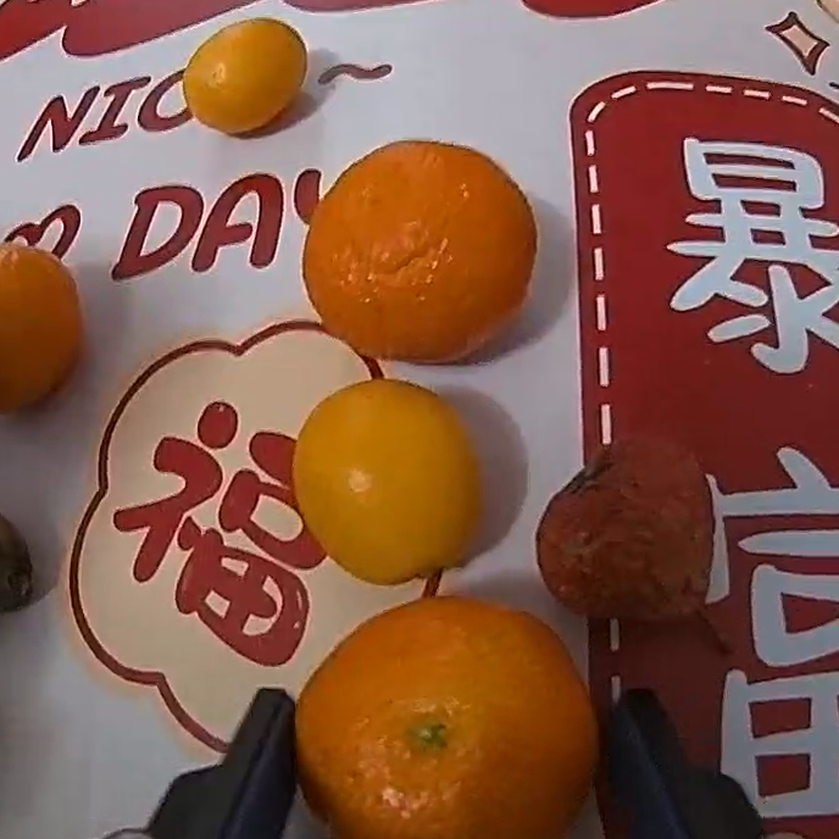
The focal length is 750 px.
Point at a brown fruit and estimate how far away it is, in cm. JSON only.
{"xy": [623, 544], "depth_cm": 11.1}
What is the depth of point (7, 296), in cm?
13.5
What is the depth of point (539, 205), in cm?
16.4
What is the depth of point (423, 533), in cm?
11.8
